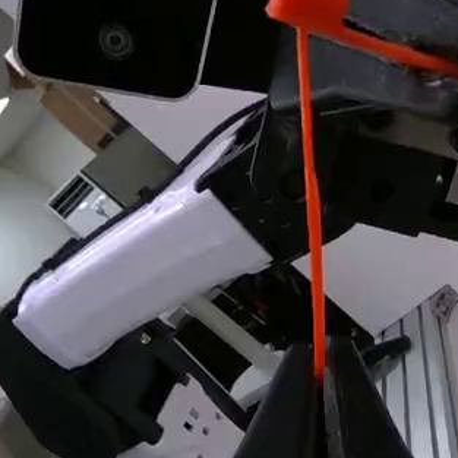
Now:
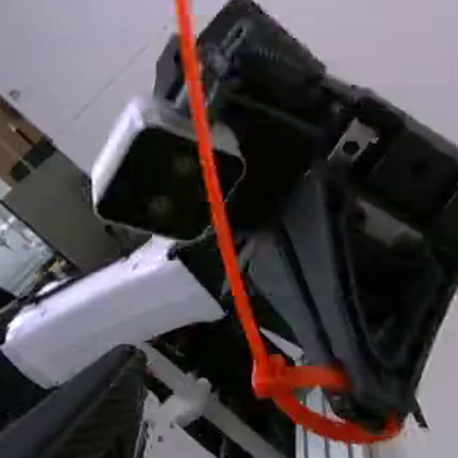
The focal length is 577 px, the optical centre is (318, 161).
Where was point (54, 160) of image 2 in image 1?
[130, 130]
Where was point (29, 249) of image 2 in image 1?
hidden
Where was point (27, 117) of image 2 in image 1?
hidden
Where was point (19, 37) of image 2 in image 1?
out of view
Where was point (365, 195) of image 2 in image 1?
moved
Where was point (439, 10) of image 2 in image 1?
out of view
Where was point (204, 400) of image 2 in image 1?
[281, 374]
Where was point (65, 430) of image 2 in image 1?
on the gripper
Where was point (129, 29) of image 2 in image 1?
out of view
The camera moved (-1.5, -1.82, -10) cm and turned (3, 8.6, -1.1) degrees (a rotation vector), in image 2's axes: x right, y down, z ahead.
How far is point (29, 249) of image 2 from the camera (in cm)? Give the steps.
Match in image 1: hidden, so can't triangulate
Estimated depth ~ 531.1 cm
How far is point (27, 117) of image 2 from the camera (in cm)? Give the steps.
Match in image 1: hidden, so can't triangulate
Estimated depth ~ 88.2 cm
